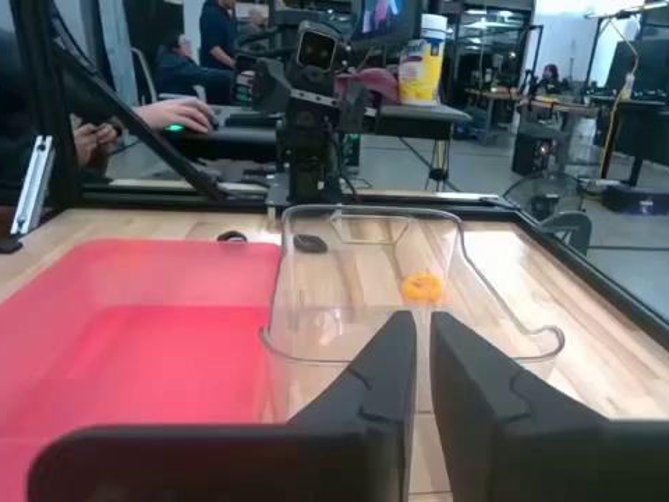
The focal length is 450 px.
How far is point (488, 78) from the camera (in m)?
4.813
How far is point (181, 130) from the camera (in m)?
1.020
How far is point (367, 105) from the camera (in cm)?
56.4
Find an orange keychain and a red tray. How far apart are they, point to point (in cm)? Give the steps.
Orange keychain: pixel (421, 286), depth ≈ 52.7 cm
Red tray: pixel (121, 343), depth ≈ 38.9 cm
Offset in the image plane ≈ 27.5 cm
Depth offset = 52.7 - 38.9 = 13.8 cm
Straight-line distance = √(offset in the image plane² + depth offset²) = √(27.5² + 13.8²) = 30.8 cm
